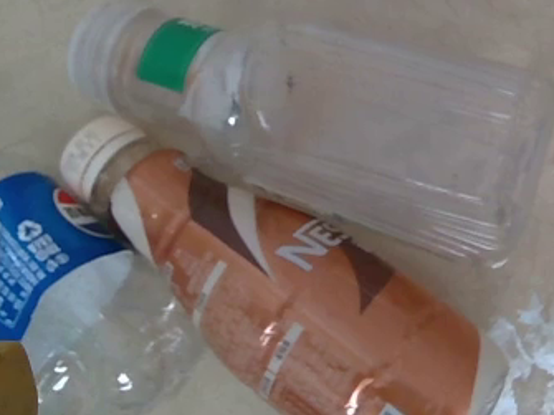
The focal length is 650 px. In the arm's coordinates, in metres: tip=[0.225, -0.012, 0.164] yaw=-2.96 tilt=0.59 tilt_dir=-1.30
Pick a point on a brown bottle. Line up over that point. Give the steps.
Brown bottle: pixel (306, 334)
Where the gripper would land: (380, 295)
Gap right in the picture ≈ -0.021 m
Gap up in the picture ≈ -0.010 m
Picture right, in the arm's axes = (cos(yaw), sin(yaw)) = (cos(-2.96), sin(-2.96)) = (-0.984, -0.181)
Picture up, in the arm's axes = (-sin(yaw), cos(yaw)) = (0.181, -0.984)
Move = gap right × picture right + gap up × picture up = -0.021 × (-0.984, -0.181) + (-0.010) × (0.181, -0.984) = (0.019, 0.014) m
New position = tip + move = (0.225, -0.012) + (0.019, 0.014) = (0.244, 0.002) m
Length of the move = √(0.019² + 0.014²) = 0.024 m
Already lined up (within 0.02 m)? 0.024 ≥ 0.02, so no
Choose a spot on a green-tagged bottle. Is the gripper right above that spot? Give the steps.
Green-tagged bottle: pixel (323, 136)
Where the gripper would land: (380, 295)
Gap right in the picture ≈ -0.016 m
Gap up in the picture ≈ 0.047 m
Picture right, in the arm's axes = (cos(yaw), sin(yaw)) = (cos(-2.96), sin(-2.96)) = (-0.984, -0.181)
Picture up, in the arm's axes = (-sin(yaw), cos(yaw)) = (0.181, -0.984)
Move = gap right × picture right + gap up × picture up = -0.016 × (-0.984, -0.181) + 0.047 × (0.181, -0.984) = (0.024, -0.043) m
New position = tip + move = (0.225, -0.012) + (0.024, -0.043) = (0.249, -0.055) m
Length of the move = √(0.024² + (-0.043)²) = 0.049 m
Lined up (within 0.02 m)? 0.049 ≥ 0.02, so no
